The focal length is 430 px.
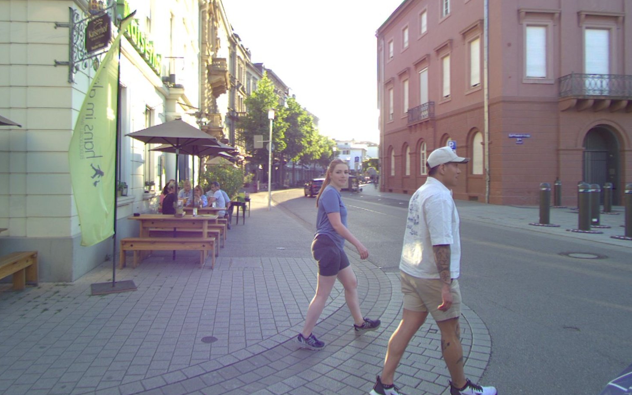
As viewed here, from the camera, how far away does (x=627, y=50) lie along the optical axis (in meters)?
22.8

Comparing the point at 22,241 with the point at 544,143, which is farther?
the point at 544,143

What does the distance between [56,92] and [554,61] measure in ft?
76.1

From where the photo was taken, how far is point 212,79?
89.8 ft

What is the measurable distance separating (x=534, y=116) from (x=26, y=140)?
22.3 m

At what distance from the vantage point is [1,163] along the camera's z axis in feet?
18.6

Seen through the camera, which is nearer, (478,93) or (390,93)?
(478,93)

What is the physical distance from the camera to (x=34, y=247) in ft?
18.8

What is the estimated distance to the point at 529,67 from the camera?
22126mm

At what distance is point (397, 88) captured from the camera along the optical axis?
1405 inches

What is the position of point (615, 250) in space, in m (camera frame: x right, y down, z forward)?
(5.66, 0.95, 8.83)

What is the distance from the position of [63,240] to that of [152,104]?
6374 mm

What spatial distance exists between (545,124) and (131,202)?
20.4 meters

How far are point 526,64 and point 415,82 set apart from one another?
10819 mm

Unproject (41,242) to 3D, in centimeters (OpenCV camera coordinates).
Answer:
(-386, 61, 576)

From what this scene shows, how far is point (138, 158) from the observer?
31.7 ft

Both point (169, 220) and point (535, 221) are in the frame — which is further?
point (535, 221)

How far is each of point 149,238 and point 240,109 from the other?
47.3m

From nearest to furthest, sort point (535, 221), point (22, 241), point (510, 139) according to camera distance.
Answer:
point (22, 241)
point (535, 221)
point (510, 139)

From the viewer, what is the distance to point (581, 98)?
72.9 ft

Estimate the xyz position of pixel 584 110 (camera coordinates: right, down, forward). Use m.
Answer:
(13.18, -4.16, 22.33)

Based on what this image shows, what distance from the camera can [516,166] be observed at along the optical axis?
72.4ft

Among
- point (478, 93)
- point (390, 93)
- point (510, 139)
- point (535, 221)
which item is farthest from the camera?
point (390, 93)
